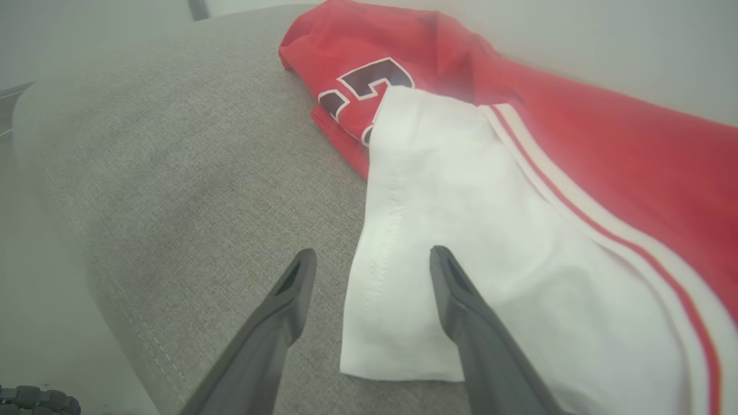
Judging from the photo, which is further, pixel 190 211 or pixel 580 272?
pixel 190 211

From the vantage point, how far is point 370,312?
108 millimetres

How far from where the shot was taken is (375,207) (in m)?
0.121

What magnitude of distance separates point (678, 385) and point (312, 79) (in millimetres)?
222

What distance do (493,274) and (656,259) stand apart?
0.151ft

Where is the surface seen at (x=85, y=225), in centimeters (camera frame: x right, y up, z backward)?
(-18.7, 0.2, -18.3)

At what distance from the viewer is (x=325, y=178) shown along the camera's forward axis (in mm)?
176

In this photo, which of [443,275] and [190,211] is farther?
[190,211]

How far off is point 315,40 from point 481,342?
0.236m

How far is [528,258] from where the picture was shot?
88 millimetres

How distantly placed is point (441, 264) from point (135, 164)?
0.736ft

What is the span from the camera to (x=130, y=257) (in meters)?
0.164

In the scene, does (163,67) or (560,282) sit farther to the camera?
(163,67)

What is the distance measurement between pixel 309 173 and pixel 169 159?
0.344 ft

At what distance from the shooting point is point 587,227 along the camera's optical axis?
0.303 feet

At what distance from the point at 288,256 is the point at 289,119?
0.385 ft

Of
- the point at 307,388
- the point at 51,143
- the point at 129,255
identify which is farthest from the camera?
the point at 51,143

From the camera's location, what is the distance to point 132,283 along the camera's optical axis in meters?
0.156

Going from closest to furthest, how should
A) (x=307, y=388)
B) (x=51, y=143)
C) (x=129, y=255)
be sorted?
(x=307, y=388) → (x=129, y=255) → (x=51, y=143)

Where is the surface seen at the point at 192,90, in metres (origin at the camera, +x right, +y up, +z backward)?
(-0.153, 0.120, -0.245)

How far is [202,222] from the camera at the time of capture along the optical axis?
167mm

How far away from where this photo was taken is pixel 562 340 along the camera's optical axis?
7.9 cm

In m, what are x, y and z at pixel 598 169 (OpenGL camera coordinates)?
(0.089, 0.023, -0.107)
